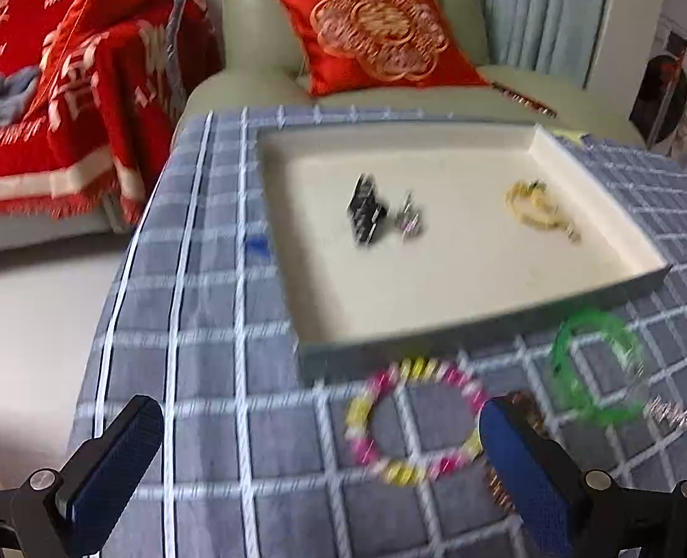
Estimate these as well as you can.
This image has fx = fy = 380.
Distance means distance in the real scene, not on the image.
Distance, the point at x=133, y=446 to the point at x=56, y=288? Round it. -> Around 44 inches.
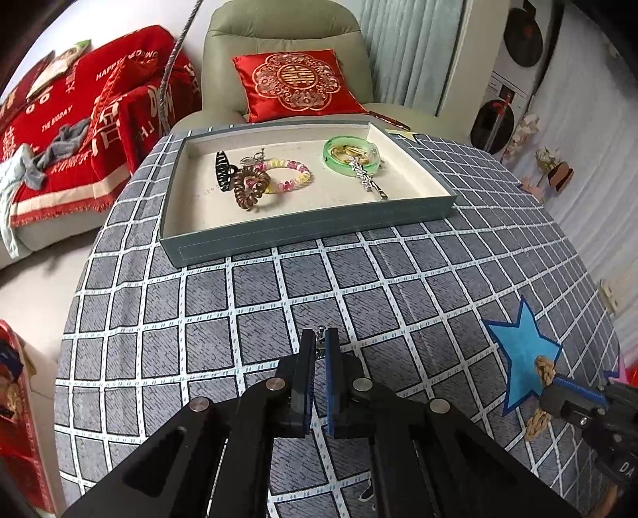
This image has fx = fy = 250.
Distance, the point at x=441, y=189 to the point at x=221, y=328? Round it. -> Around 11 inches.
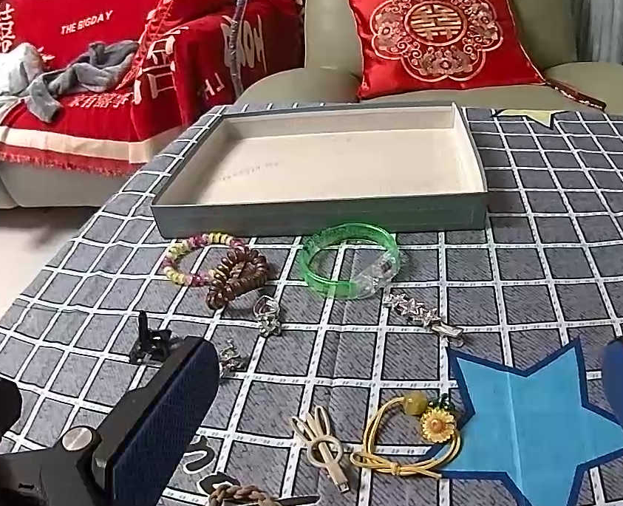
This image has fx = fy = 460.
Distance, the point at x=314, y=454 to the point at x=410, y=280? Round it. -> Around 6 inches.
